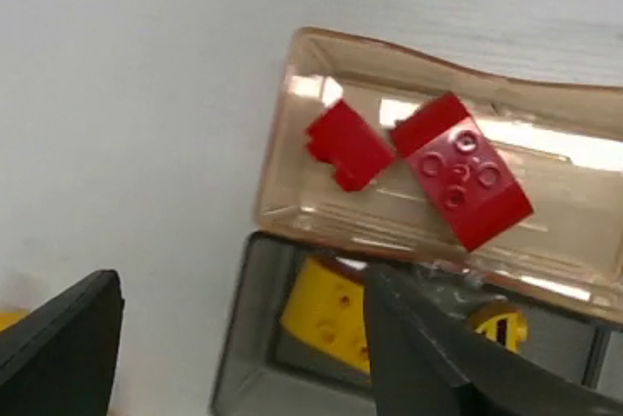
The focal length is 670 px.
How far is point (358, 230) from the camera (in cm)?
30.9
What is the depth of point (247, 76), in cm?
32.7
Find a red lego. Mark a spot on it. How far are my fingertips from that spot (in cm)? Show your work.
Where the fingertips would meet: pixel (241, 282), depth ≈ 14.9 cm
Red lego: pixel (461, 173), depth ≈ 26.4 cm
Forward = object depth − fingertip depth = 26.4 − 14.9 = 11.5 cm
Right of the fingertips ≈ 8.3 cm
Down from the fingertips ≈ -2.8 cm
Distance = √(forward² + right² + down²) = √(11.5² + 8.3² + (-2.8)²) = 14.5 cm
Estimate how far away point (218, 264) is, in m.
0.333
